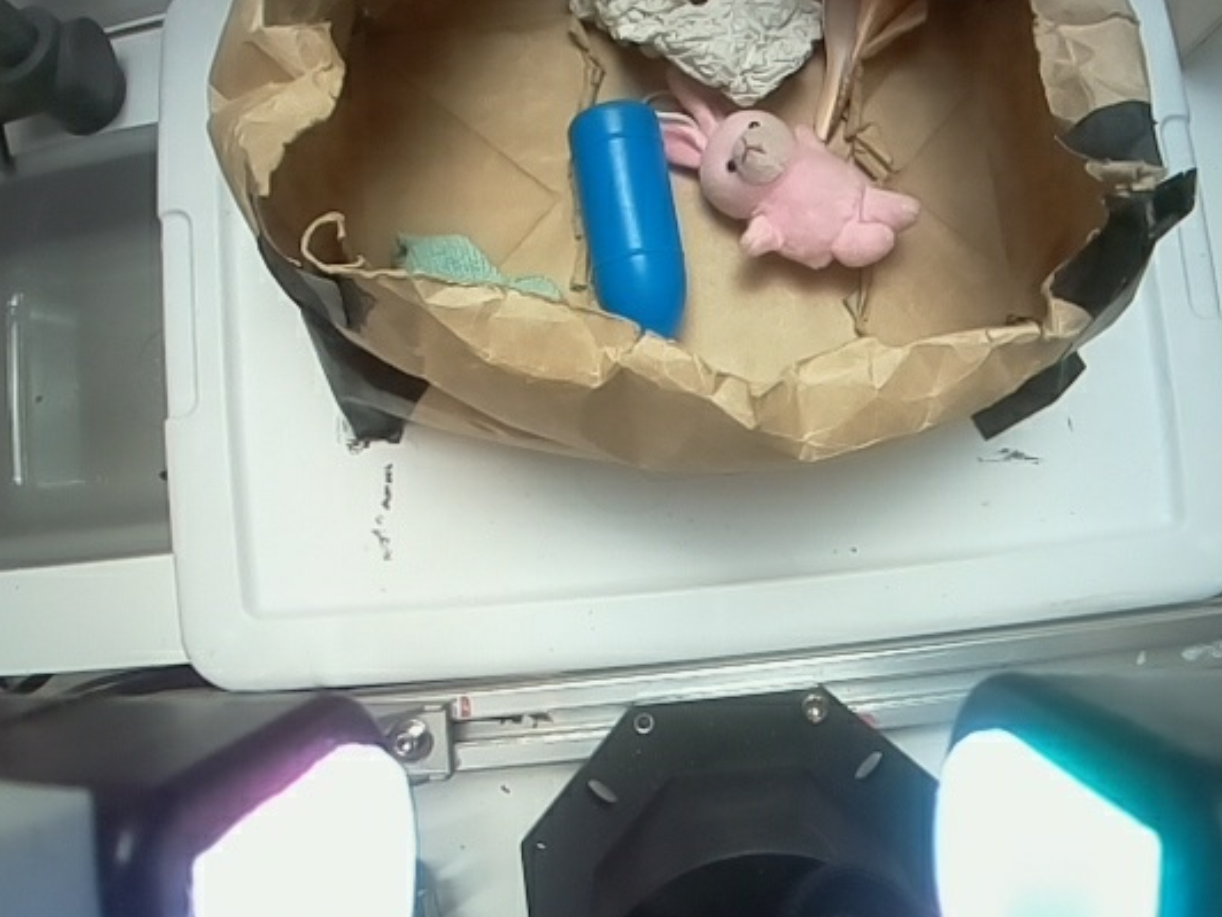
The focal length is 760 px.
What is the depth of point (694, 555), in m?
0.285
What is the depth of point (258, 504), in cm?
28.6
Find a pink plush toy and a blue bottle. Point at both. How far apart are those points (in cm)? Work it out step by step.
Pink plush toy: pixel (811, 207), depth ≈ 26.3 cm
Blue bottle: pixel (628, 214), depth ≈ 25.9 cm
Gap across the image ≈ 6.4 cm
Depth gap = 26.3 − 25.9 = 0.4 cm
Total distance = √(gap across the image² + depth gap²) = √(6.4² + 0.4²) = 6.4 cm
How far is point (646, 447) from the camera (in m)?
0.190
